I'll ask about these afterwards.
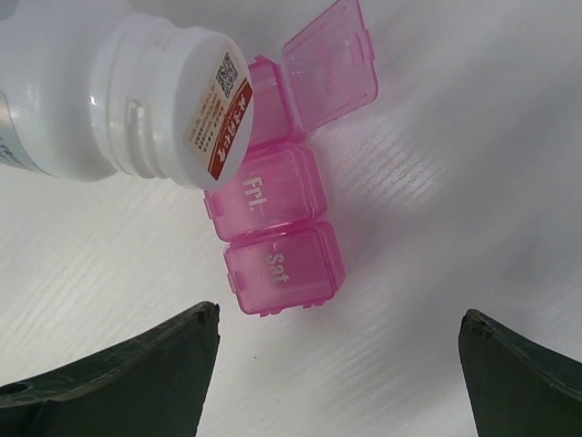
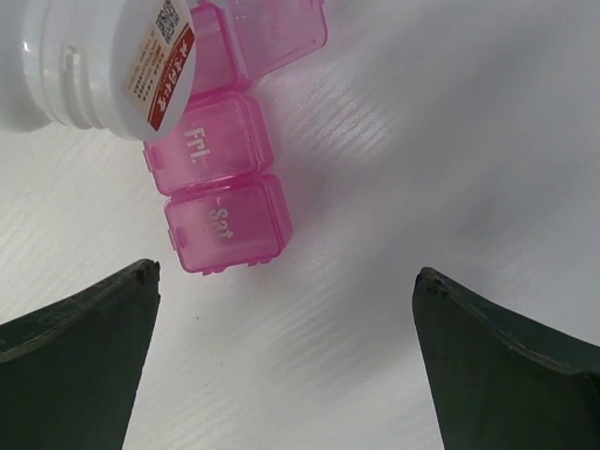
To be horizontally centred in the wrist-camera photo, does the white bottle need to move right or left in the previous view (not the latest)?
right

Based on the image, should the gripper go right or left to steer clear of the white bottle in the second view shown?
right

